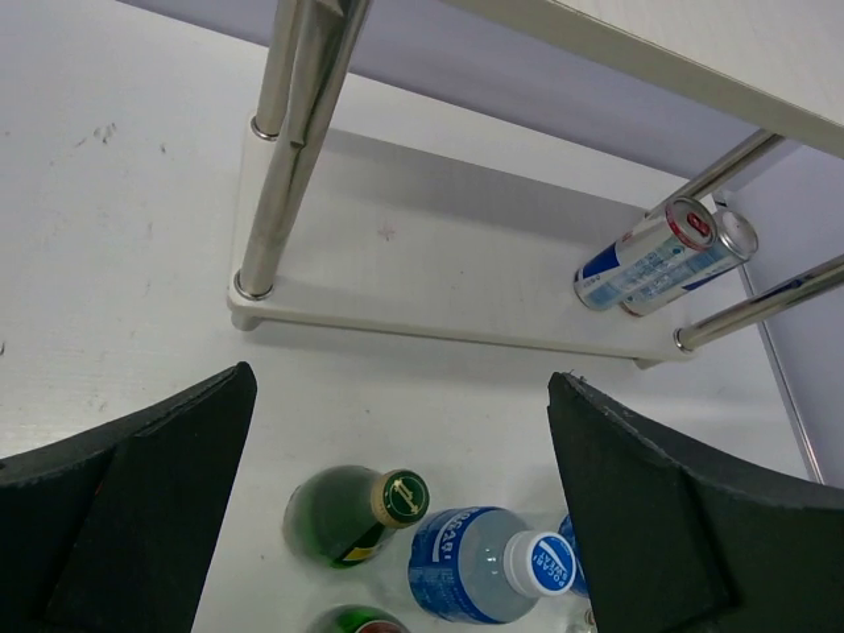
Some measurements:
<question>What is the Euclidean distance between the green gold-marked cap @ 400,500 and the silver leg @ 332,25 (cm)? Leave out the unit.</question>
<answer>21.0</answer>
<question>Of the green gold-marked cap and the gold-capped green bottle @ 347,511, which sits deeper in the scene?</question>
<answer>gold-capped green bottle</answer>
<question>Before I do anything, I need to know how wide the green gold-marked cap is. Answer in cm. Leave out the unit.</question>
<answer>2.9</answer>
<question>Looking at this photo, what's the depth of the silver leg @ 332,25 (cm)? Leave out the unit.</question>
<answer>20.0</answer>
